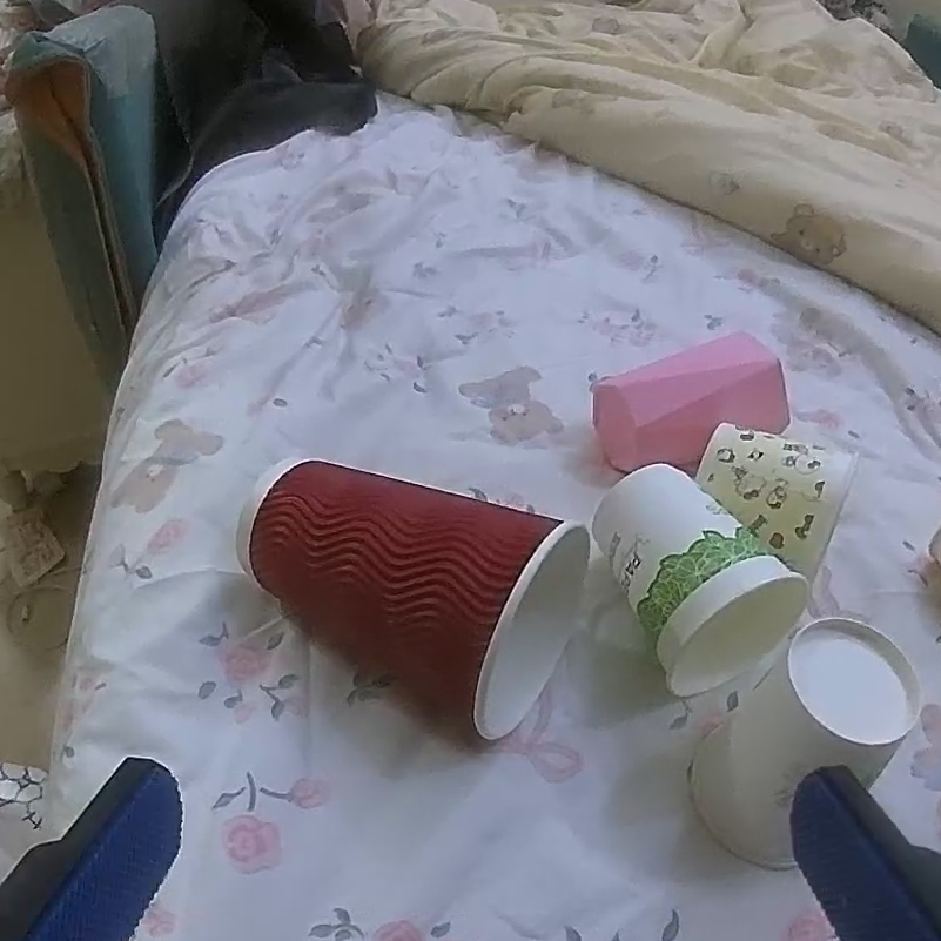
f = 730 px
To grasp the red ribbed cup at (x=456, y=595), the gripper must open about 7.0 centimeters.
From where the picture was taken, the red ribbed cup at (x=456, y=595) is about 23.7 centimeters away.
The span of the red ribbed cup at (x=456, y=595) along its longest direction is 14.0 centimeters.
